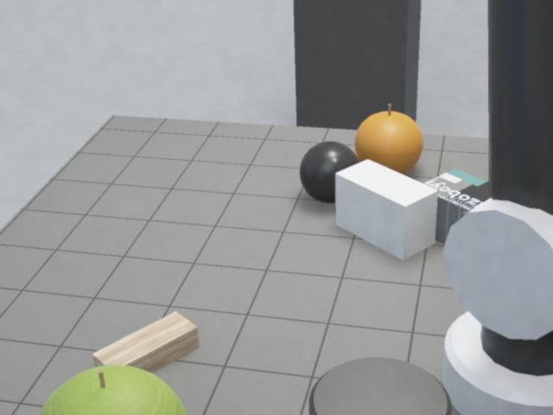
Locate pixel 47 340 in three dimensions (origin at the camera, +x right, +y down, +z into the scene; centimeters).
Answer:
(-15.7, 9.1, 61.1)

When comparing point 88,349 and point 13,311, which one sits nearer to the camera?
point 88,349

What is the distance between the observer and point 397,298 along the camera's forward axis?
0.639 metres

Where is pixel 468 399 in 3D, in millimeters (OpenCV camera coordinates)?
(111, 111, 516)

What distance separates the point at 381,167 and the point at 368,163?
12 millimetres

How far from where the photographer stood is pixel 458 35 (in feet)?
10.844

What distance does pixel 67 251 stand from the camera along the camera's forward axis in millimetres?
713

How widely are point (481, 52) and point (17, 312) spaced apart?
2.722 meters

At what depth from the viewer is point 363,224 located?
0.706 metres

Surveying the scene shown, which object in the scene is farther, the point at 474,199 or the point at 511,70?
the point at 474,199

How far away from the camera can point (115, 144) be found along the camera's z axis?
34.94 inches

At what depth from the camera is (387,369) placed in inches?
15.32

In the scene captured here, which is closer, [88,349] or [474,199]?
[88,349]

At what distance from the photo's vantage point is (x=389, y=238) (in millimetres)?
687

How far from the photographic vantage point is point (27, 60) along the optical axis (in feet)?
10.579

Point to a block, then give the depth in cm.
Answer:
[386, 208], 67.8 cm

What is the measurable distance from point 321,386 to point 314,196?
1.250 ft

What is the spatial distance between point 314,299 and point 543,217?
0.224 m
